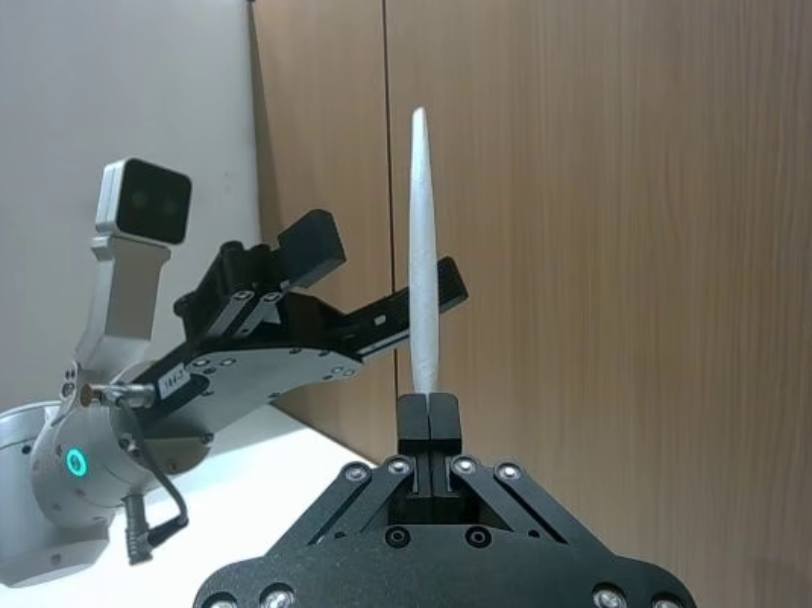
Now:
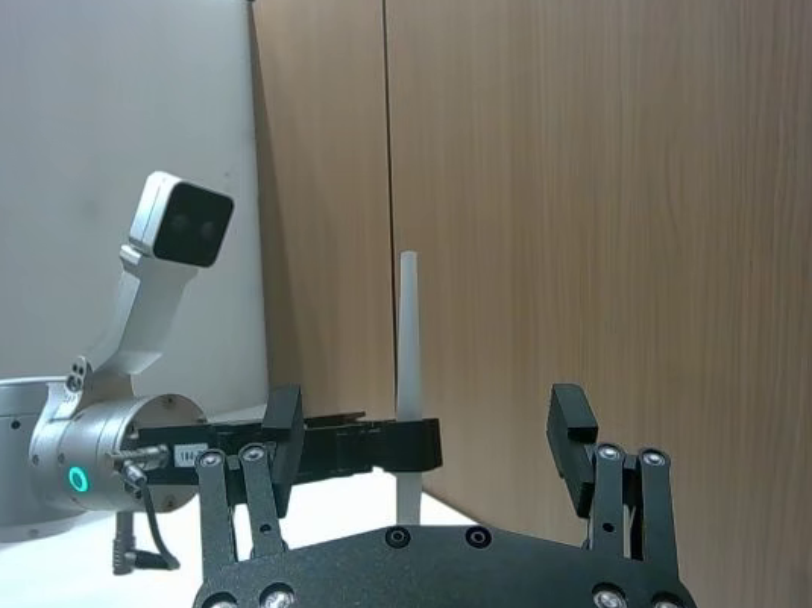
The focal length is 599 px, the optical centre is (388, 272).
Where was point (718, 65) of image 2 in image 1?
[718, 66]
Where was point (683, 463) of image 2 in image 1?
[683, 461]
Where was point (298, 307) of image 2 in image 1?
hidden
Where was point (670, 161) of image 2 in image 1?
[670, 162]
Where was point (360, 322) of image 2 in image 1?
hidden
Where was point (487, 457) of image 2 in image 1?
[487, 457]
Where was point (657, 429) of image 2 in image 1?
[658, 430]
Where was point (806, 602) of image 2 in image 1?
[806, 602]
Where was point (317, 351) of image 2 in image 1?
hidden
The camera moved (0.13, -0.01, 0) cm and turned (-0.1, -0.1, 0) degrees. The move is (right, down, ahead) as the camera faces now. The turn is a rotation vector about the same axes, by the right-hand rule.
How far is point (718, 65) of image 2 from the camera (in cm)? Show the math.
Match in image 1: (718, 66)
Lens distortion: small
Without the rotation = (718, 66) rotated by (0.1, 0.1, 0) degrees = (720, 65)
Parallax in x = 720 - 718 = 2 px, too small to triangulate
Depth ≈ 38.5 cm
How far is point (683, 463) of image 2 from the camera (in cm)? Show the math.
Match in image 1: (683, 461)
Lens distortion: small
Without the rotation = (683, 461) rotated by (0.1, 0.1, 0) degrees = (684, 460)
Parallax in y = 460 - 463 = -3 px, too small to triangulate
Depth ≈ 43.1 cm
